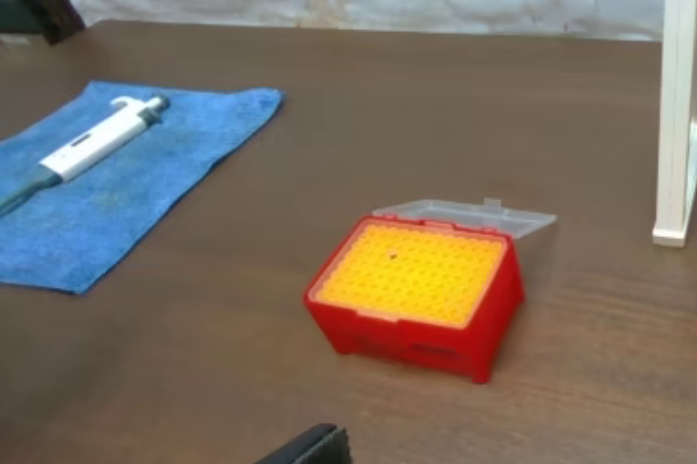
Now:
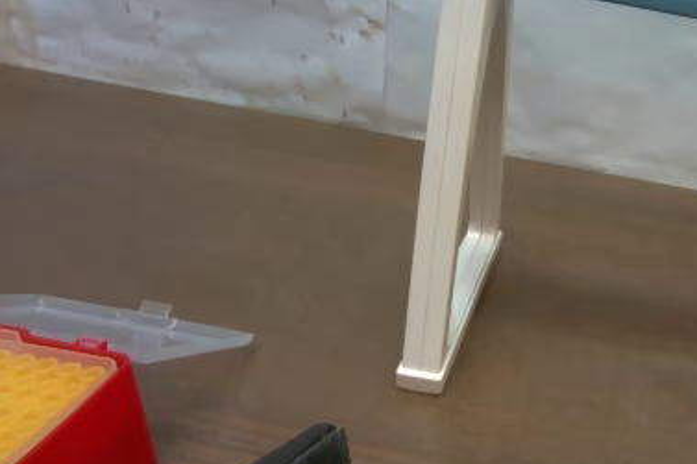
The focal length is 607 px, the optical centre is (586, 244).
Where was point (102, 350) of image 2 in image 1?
[496, 232]
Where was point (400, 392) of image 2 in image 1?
[656, 247]
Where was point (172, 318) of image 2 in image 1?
[504, 208]
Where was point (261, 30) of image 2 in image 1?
out of view
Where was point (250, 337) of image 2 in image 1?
[554, 217]
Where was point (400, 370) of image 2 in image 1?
[655, 232]
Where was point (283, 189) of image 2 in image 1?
[539, 103]
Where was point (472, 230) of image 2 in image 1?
[692, 122]
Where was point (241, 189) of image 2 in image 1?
[510, 107]
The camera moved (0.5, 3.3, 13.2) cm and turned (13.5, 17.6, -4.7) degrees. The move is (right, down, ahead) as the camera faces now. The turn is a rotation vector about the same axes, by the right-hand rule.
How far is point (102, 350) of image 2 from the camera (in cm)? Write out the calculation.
In image 1: (496, 232)
Lens distortion: small
With the camera's turn undone = (496, 232) rotated by (-13.5, -17.6, 4.7) degrees = (279, 368)
Disparity in x = 279 - 102 = 177 px
Pixels from centre = 279 - 586 = -307 px
Depth = (focal length * move right - pixels from centre * move ahead) / disparity = (607 * 0.5 - (-307) * 13.2) / 177 = (303.5 - (-4052.4)) / 177 = 4355.9 / 177 = 24.6 cm
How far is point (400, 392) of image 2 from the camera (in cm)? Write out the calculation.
In image 1: (656, 247)
Lens distortion: small
With the camera's turn undone = (656, 247) rotated by (-13.5, -17.6, 4.7) degrees = (460, 393)
Disparity in x = 460 - 400 = 60 px
Pixels from centre = 460 - 586 = -126 px
Depth = (focal length * move right - pixels from centre * move ahead) / disparity = (607 * 0.5 - (-126) * 13.2) / 60 = (303.5 - (-1663.2)) / 60 = 1966.7 / 60 = 32.8 cm
